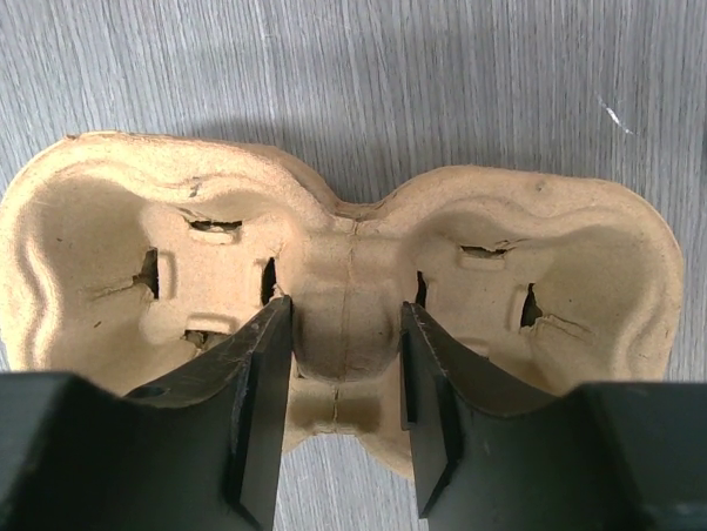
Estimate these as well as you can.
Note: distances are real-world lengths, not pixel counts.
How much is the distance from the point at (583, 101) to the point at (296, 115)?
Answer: 126 millimetres
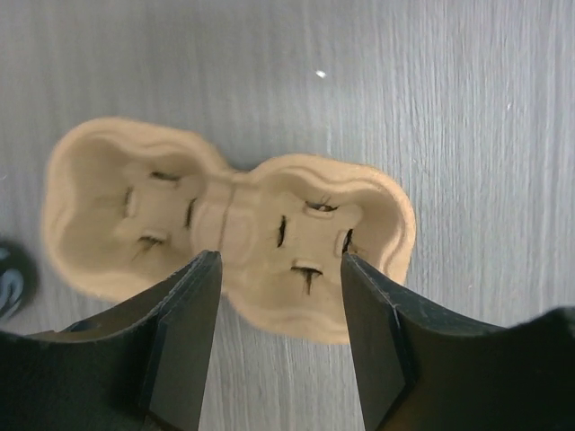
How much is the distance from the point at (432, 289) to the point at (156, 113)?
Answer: 244 millimetres
